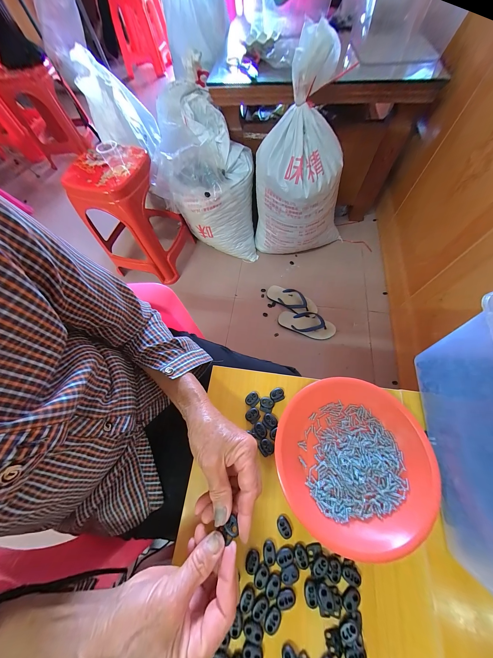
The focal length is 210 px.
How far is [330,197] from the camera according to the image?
0.758 meters

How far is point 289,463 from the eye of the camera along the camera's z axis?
0.286 metres

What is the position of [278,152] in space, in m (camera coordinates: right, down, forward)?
(0.104, -0.564, 0.673)

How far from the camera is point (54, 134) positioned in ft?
4.297

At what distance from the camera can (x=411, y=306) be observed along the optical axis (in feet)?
2.469

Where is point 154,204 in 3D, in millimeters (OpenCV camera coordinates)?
(-468, -633, 1067)

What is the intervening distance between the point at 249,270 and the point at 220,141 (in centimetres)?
49.5

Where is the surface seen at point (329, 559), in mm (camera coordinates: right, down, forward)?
(97, 270, 246)

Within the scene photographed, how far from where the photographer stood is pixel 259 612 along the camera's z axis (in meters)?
0.233

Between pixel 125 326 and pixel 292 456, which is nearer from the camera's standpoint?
pixel 292 456

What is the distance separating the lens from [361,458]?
0.924 feet

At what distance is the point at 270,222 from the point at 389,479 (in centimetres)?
87.3

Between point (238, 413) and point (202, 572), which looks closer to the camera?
point (202, 572)

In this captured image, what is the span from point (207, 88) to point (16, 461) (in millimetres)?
1104

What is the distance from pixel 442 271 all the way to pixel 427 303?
4.10 inches

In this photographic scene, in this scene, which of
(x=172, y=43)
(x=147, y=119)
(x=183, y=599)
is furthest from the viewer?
(x=147, y=119)

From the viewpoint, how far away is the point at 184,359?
0.329m

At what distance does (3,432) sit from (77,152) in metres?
1.911

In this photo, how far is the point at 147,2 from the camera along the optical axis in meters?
1.542

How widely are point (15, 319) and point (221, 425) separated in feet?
0.711

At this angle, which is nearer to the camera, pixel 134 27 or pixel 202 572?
pixel 202 572

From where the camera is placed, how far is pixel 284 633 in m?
0.227

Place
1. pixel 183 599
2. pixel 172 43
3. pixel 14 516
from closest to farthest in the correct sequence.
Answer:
pixel 183 599 → pixel 14 516 → pixel 172 43
